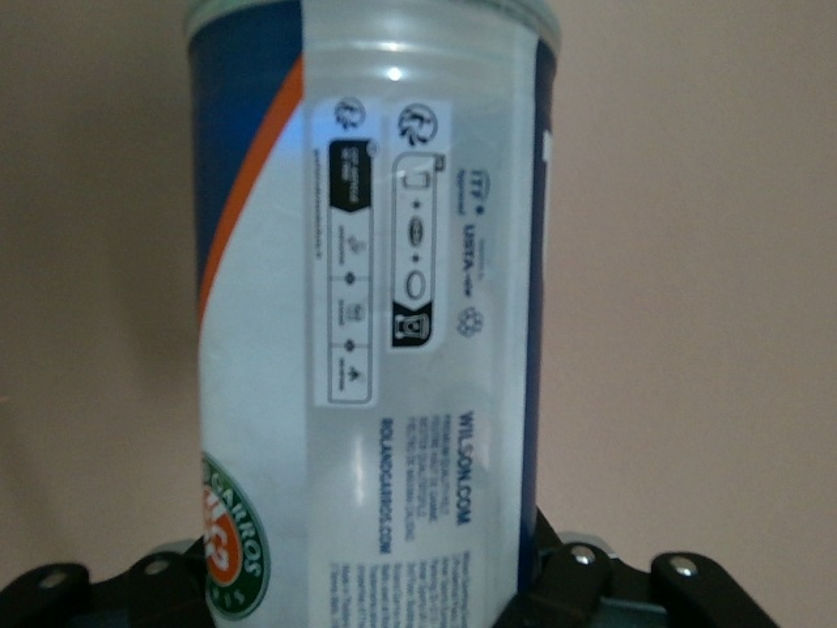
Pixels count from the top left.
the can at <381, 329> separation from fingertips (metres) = 0.102
